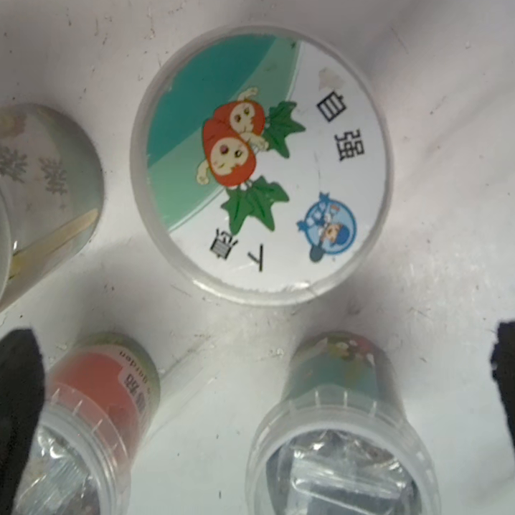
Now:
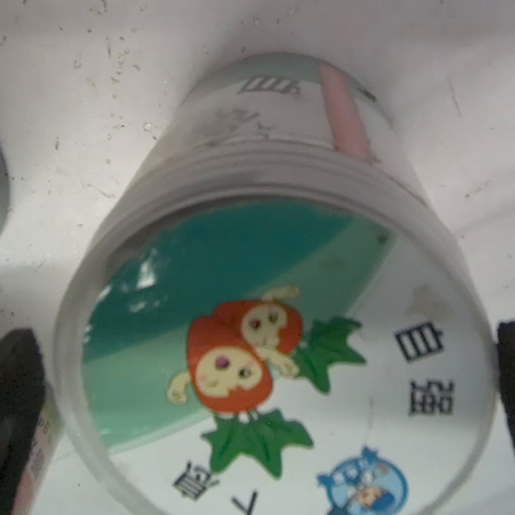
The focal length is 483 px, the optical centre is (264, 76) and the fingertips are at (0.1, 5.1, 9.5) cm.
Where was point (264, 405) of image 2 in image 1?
[253, 174]
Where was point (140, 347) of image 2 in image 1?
[176, 149]
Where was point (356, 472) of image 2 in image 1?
[320, 214]
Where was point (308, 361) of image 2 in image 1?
[272, 136]
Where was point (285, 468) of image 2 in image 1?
[276, 221]
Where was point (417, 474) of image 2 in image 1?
[358, 207]
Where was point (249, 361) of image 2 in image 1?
[239, 144]
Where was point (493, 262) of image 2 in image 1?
[469, 163]
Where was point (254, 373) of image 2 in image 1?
[243, 152]
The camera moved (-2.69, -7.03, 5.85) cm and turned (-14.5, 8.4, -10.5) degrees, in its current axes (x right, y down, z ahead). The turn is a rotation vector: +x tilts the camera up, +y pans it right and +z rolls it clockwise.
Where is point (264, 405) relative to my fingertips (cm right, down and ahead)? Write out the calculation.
Match in image 1: (253, 174)
Lens distortion: small
Without the rotation = (253, 174) rotated by (14.5, -8.4, 10.5) degrees = (176, 41)
Parallax in y = 41 - 405 = -364 px
Pixels from centre = 41 - 76 = -35 px
Depth = (focal length × move down - pixels from centre × move ahead) / parallax = (483 × (-7.03) - (-35) × 5.85) / (-364) = (-3395.49 - (-204.75)) / (-364) = -3190.74 / (-364) = 8.8 cm
Right of the camera ≈ 0.0 cm
Down from the camera ≈ 5.6 cm
From the fingertips = (right, down, depth) - fingertips = (0.0, 5.6, 8.8) - (0.1, 5.1, 9.5) = (-0.1, 0.5, -0.7) cm
Would closing now pinch that exact spot? yes
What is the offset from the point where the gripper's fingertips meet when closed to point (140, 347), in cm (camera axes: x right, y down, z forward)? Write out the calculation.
Match in image 1: (176, 149)
Lens distortion: small
Without the rotation = (176, 149) rotated by (14.5, -8.4, 10.5) degrees = (99, 2)
Parallax in y = 2 - 347 = -345 px
Pixels from centre = 2 - 76 = -74 px
Depth = (focal length × move down - pixels from centre × move ahead) / parallax = (483 × (-7.03) - (-74) × 5.85) / (-345) = (-3395.49 - (-432.9)) / (-345) = -2962.59 / (-345) = 8.6 cm
Right of the camera ≈ -2.2 cm
Down from the camera ≈ 4.5 cm
From the fingertips = (right, down, depth) - fingertips = (-2.2, 4.5, 8.6) - (0.1, 5.1, 9.5) = (-2.3, -0.6, -0.9) cm
Would closing now pinch that exact spot? maybe
